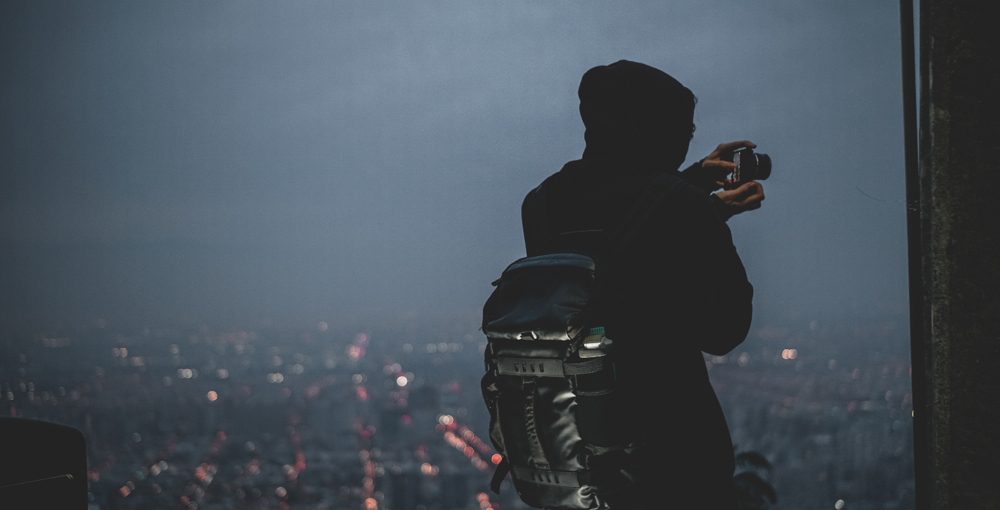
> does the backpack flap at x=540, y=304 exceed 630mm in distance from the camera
yes
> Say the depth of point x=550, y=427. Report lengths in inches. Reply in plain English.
The z-distance from the camera to point x=550, y=427 is 57.2in.
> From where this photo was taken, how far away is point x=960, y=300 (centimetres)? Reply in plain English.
From where the picture was taken, point x=960, y=300 is about 146.3cm away.
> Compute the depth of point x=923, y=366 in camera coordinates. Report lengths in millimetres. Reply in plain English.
Point x=923, y=366 sits 1534mm from the camera.
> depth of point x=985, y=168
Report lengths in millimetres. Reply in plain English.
The distance between the lens and point x=985, y=168 is 1444mm.
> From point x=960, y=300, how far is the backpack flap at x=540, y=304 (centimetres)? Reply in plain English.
Measured in 3D, the distance from point x=960, y=300 to the backpack flap at x=540, y=304 is 91.1cm.
